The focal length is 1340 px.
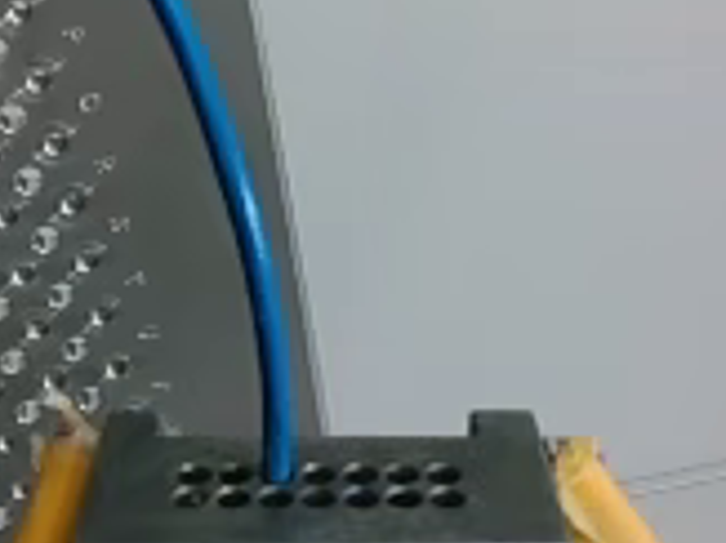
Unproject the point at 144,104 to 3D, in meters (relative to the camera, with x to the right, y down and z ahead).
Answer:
(-0.063, -0.048, 0.382)

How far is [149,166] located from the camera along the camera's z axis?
0.392 meters

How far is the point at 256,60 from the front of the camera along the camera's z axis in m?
0.383

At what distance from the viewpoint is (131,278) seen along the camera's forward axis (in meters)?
0.409

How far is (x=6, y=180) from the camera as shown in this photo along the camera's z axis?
385 mm

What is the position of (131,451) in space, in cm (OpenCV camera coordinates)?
(-2.0, 1.6, 11.7)

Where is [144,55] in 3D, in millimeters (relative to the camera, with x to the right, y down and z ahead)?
(-61, -61, 375)

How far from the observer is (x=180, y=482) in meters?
0.113

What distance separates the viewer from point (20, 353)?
0.418 m

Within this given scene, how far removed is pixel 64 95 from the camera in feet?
1.234

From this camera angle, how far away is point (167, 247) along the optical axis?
40.6 cm

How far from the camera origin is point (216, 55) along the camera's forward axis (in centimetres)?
37.9
